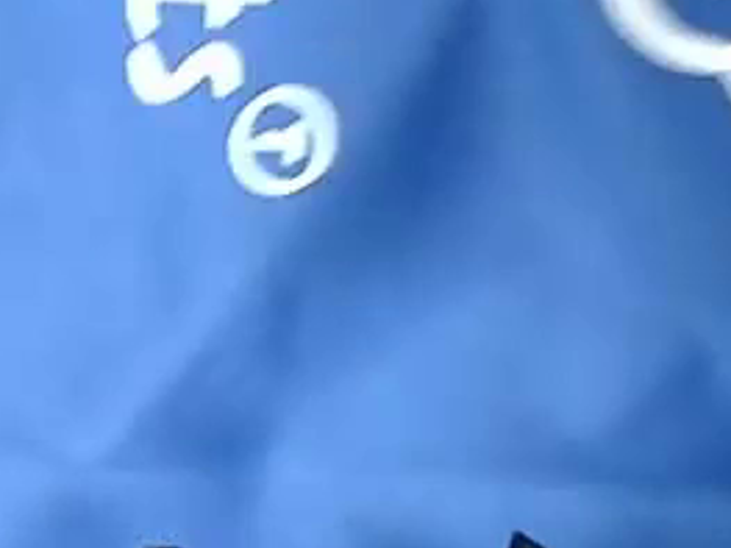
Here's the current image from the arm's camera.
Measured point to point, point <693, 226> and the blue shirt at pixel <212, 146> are 6 cm apart.
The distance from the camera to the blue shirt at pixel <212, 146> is 16 cm.
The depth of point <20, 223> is 16 cm.
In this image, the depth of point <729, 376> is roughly 17 cm.
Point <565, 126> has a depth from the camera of 17 cm.
